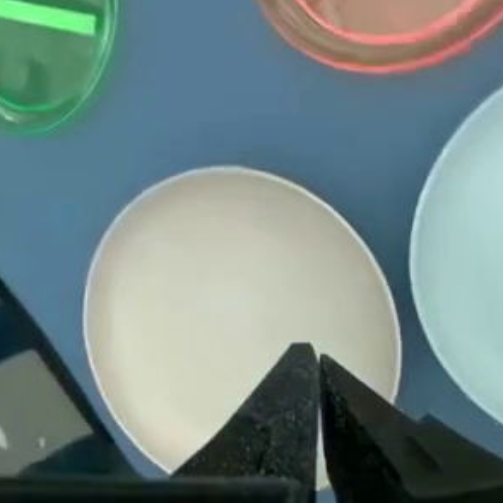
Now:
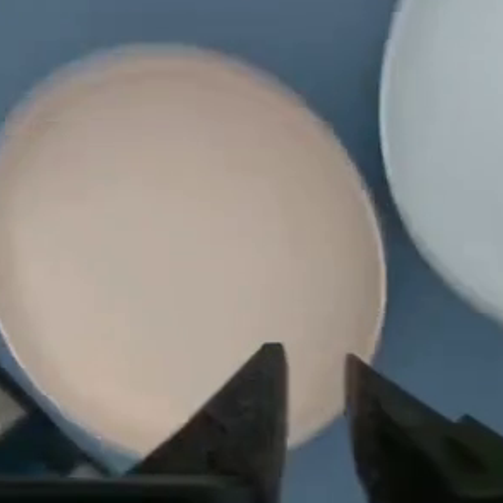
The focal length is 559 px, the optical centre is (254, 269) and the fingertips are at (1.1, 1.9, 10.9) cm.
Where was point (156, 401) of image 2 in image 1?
[197, 431]
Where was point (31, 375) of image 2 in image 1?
[103, 394]
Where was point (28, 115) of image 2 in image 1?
[146, 202]
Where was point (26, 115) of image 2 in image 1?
[145, 202]
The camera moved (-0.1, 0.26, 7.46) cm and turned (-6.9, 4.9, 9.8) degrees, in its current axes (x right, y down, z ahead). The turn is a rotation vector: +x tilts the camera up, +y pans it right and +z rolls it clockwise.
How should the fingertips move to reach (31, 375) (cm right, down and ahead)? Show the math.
Match in image 1: (103, 394)
Lens distortion: small
With the camera's turn undone = (103, 394) rotated by (6.9, -4.9, -9.8) degrees = (73, 355)
Parallax in x = 73 - 31 = 42 px
Pixels from centre = 73 - 254 = -181 px
Depth = (focal length * move right - pixels from centre * move ahead) / parallax = (559 * (-0.1) - (-181) * 7.46) / 42 = (-55.9 - (-1350.26)) / 42 = 1294.36 / 42 = 30.8 cm
Right of the camera = (x - centre x) * depth / focal length = (31 - 254) * 30.8 / 559 = -12.3 cm
Down from the camera = (y - centre y) * depth / focal length = (375 - 269) * 30.8 / 559 = 5.8 cm
From the fingertips = (right, down, depth) - fingertips = (-12.3, 5.8, 30.8) - (1.1, 1.9, 10.9) = (-13.4, 3.9, 19.9) cm
Would closing now pinch that exact spot? no
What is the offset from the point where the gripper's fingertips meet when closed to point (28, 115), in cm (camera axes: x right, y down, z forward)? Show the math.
Match in image 1: (146, 202)
Lens distortion: small
With the camera's turn undone = (146, 202) rotated by (6.9, -4.9, -9.8) degrees = (77, 155)
Parallax in x = 77 - 28 = 49 px
Pixels from centre = 77 - 254 = -177 px
Depth = (focal length * move right - pixels from centre * move ahead) / parallax = (559 * (-0.1) - (-177) * 7.46) / 49 = (-55.9 - (-1320.42)) / 49 = 1264.52 / 49 = 25.8 cm
Right of the camera = (x - centre x) * depth / focal length = (28 - 254) * 25.8 / 559 = -10.4 cm
Down from the camera = (y - centre y) * depth / focal length = (115 - 269) * 25.8 / 559 = -7.1 cm
From the fingertips = (right, down, depth) - fingertips = (-10.4, -7.1, 25.8) - (1.1, 1.9, 10.9) = (-11.5, -9.0, 14.9) cm
Would closing now pinch that exact spot? no
